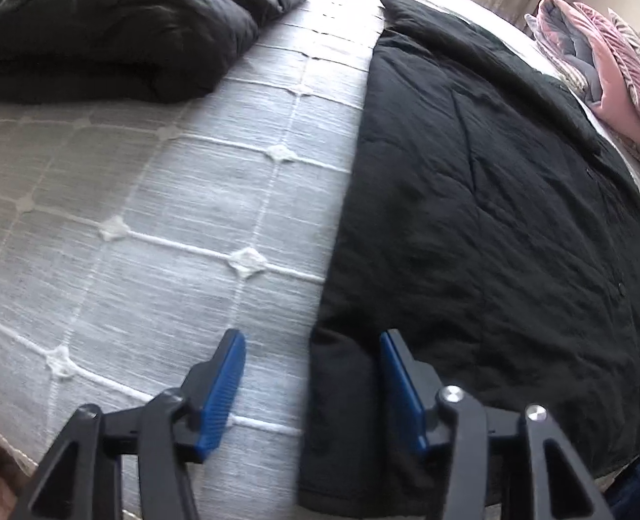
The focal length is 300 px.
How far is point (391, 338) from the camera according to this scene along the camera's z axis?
0.103 metres

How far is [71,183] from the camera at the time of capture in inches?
4.38

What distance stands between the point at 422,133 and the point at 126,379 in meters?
0.189

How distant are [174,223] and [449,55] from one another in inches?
11.36

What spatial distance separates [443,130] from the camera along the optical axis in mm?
168

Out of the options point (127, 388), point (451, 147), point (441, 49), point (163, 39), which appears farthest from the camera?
point (441, 49)

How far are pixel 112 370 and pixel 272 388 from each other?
61 millimetres

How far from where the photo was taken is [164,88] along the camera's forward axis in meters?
0.138

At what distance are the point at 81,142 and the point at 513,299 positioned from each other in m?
0.243

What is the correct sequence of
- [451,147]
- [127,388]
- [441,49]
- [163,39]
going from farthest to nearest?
1. [441,49]
2. [451,147]
3. [163,39]
4. [127,388]

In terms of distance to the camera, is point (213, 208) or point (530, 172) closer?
point (213, 208)

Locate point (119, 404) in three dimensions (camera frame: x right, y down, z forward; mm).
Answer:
(-72, 52, 83)

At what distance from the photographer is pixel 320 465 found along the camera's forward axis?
89 millimetres

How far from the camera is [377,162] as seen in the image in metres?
0.145

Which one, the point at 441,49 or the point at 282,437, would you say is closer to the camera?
the point at 282,437

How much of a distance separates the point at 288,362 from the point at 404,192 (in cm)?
9.2

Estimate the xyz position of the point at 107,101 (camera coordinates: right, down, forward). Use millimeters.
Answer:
(-131, -100, 137)

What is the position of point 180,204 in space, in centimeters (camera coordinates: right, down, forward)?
(-6.1, -2.4, 12.2)

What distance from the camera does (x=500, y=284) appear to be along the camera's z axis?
129mm

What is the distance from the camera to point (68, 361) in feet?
0.271

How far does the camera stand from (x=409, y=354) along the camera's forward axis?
9.6 cm

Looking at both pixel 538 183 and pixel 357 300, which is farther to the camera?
pixel 538 183

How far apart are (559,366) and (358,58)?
26.3cm
